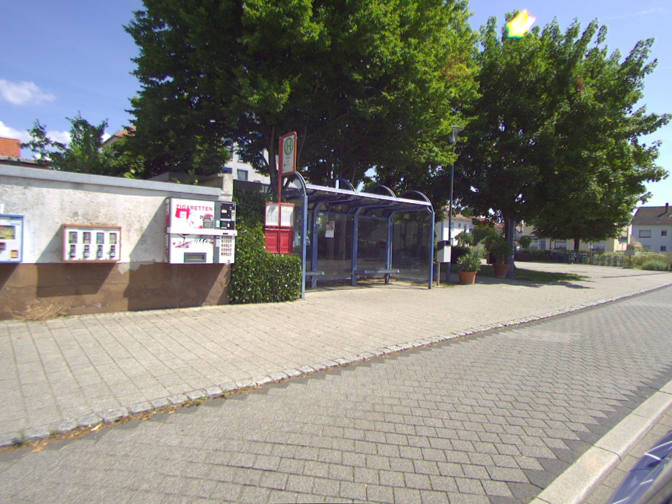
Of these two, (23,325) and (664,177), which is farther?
(664,177)

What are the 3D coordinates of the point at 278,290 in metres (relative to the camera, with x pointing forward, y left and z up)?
(7.97, 1.10, -0.70)

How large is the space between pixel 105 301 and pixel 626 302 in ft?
38.2

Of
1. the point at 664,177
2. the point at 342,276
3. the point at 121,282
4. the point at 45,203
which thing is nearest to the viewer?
the point at 45,203

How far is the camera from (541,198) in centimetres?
1559

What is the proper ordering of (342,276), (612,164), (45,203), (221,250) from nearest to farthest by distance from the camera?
(45,203) < (221,250) < (342,276) < (612,164)

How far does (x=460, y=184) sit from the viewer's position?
1663 cm

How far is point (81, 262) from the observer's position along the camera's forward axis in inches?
232

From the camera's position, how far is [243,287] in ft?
24.8

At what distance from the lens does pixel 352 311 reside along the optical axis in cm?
740

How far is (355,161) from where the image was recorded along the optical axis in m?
13.5

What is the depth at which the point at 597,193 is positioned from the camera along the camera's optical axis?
45.2ft

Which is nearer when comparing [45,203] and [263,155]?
[45,203]

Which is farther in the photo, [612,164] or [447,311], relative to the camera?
[612,164]

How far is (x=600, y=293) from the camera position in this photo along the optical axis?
12010mm

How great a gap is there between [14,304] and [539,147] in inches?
603

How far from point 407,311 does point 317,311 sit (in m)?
1.69

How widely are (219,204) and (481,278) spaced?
1036cm

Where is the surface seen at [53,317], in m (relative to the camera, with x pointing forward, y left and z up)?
(5.65, 3.91, -0.87)

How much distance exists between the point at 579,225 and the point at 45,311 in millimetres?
42603

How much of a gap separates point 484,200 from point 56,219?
49.7ft

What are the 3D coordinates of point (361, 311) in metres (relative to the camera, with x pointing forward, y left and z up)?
(7.46, -0.45, -1.02)

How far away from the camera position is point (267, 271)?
25.6ft
